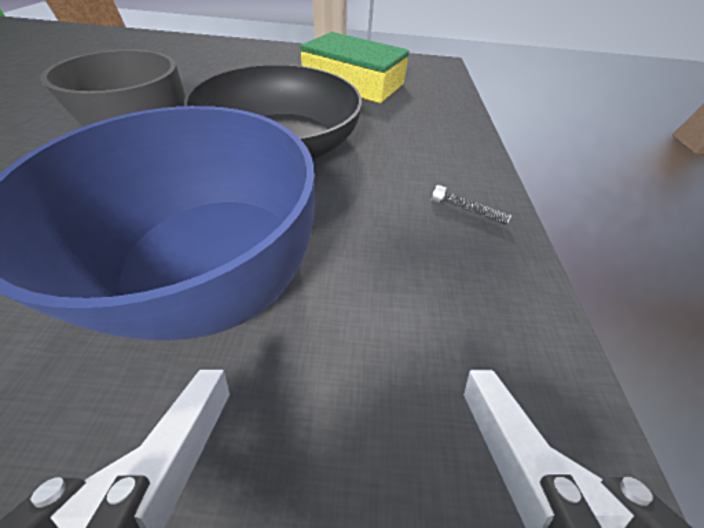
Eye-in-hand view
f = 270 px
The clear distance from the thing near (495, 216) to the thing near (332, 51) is 6.2 inches.
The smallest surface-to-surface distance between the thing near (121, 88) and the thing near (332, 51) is 5.4 inches.
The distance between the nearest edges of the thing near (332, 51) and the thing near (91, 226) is 7.6 inches.
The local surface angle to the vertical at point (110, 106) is 5°.
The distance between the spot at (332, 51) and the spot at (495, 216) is 10.0 inches.
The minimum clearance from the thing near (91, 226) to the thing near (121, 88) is 3.3 inches.
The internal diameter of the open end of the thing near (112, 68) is 3.3 inches.
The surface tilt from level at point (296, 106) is 32°.
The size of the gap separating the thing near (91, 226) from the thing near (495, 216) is 3.9 inches.
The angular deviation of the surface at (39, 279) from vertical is 7°.
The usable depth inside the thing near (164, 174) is 2.2 inches.
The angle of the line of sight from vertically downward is 37°.
